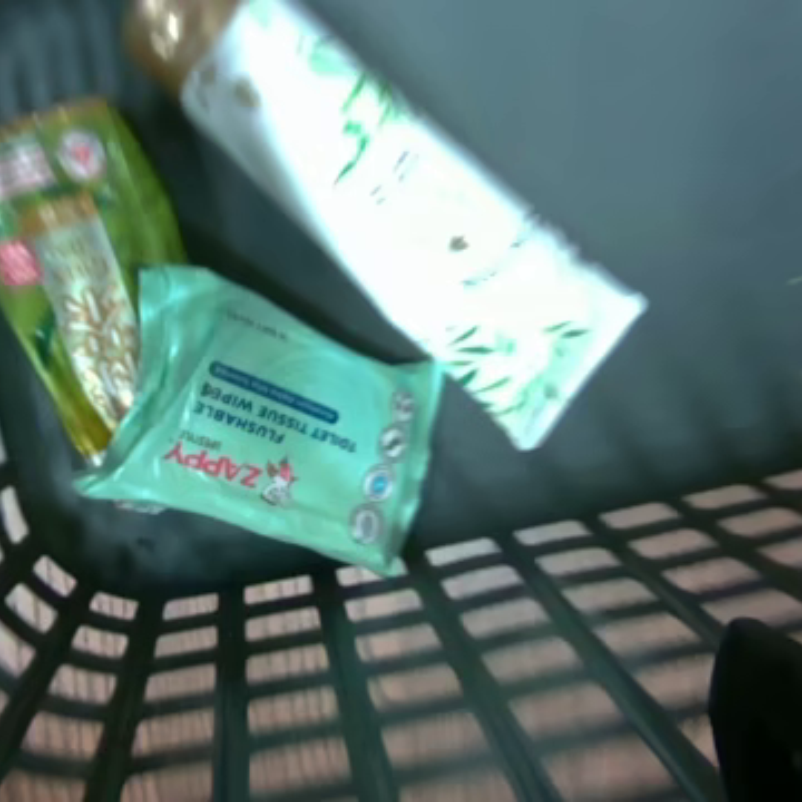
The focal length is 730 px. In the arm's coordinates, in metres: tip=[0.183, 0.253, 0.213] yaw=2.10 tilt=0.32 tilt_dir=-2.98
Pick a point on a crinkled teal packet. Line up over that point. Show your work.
Crinkled teal packet: at (272, 433)
Where the gripper would land: (267, 431)
Error right in the picture ≈ 0.002 m
Error up in the picture ≈ -0.001 m
Picture right, in the arm's axes = (cos(yaw), sin(yaw)) = (cos(2.10), sin(2.10)) = (-0.505, 0.863)
Picture up, in the arm's axes = (-sin(yaw), cos(yaw)) = (-0.863, -0.505)
Move = error right × picture right + error up × picture up = 0.002 × (-0.505, 0.863) + (-0.001) × (-0.863, -0.505) = (0.000, 0.002) m
New position = tip + move = (0.183, 0.253) + (0.000, 0.002) = (0.183, 0.255) m
Length of the move = √(0.000² + 0.002²) = 0.002 m
Lined up before the move (within 0.02 m)? 0.002 < 0.02, so yes
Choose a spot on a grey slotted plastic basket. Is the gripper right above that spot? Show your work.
Grey slotted plastic basket: at (491, 678)
Where the gripper would land: (267, 431)
Error right in the picture ≈ 0.063 m
Error up in the picture ≈ -0.065 m
Picture right, in the arm's axes = (cos(yaw), sin(yaw)) = (cos(2.10), sin(2.10)) = (-0.505, 0.863)
Picture up, in the arm's axes = (-sin(yaw), cos(yaw)) = (-0.863, -0.505)
Move = error right × picture right + error up × picture up = 0.063 × (-0.505, 0.863) + (-0.065) × (-0.863, -0.505) = (0.024, 0.087) m
New position = tip + move = (0.183, 0.253) + (0.024, 0.087) = (0.207, 0.340) m
Length of the move = √(0.024² + 0.087²) = 0.090 m
Lined up (within 0.02 m)? 0.090 ≥ 0.02, so no
